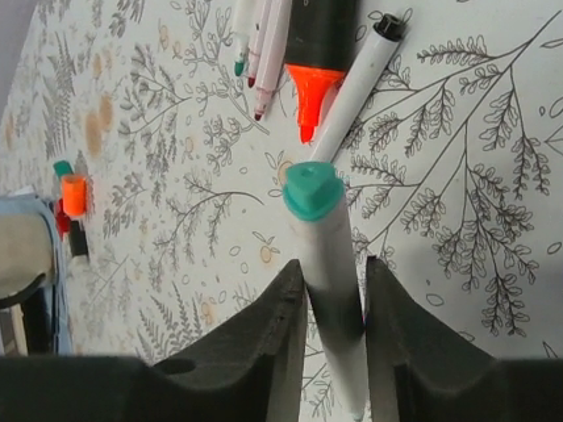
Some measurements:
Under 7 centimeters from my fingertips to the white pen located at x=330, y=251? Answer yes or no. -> yes
